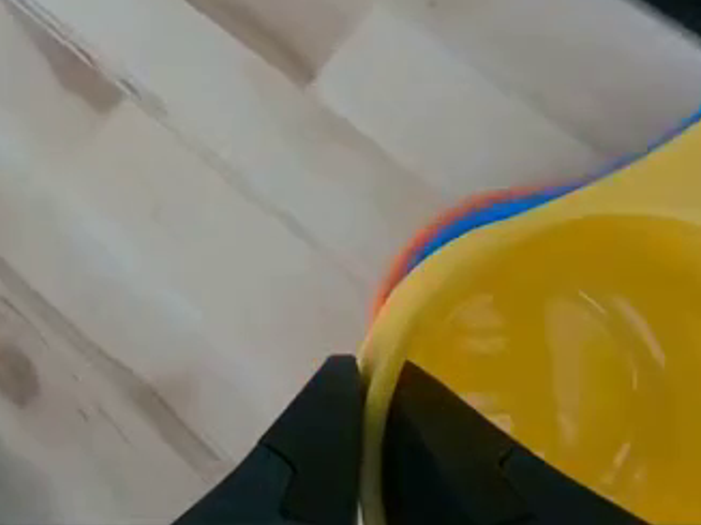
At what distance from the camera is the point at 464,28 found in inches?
10.08

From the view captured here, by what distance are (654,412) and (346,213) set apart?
140 mm

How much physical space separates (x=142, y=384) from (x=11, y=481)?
6.3 centimetres

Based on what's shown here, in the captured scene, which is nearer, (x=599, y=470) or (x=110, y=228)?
(x=599, y=470)

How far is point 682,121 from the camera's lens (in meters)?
0.241

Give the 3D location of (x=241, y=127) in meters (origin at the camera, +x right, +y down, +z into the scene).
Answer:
(-0.042, -0.051, 0.262)

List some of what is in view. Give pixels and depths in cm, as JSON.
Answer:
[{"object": "yellow measuring cup", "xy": [648, 371], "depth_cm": 13.3}]

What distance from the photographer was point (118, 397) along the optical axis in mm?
252

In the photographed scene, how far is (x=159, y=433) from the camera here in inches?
9.75

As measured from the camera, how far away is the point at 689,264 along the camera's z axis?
0.123 m

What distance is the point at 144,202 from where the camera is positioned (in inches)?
10.33

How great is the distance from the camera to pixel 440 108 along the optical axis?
253 millimetres

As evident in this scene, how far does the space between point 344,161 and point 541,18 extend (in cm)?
8.7

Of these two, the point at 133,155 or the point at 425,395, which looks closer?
the point at 425,395

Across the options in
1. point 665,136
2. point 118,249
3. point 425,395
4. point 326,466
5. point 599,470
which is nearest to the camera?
point 326,466

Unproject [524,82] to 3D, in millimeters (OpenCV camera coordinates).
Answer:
(61, -64, 250)

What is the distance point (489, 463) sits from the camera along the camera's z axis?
7.1 cm

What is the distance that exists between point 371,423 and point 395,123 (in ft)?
0.584
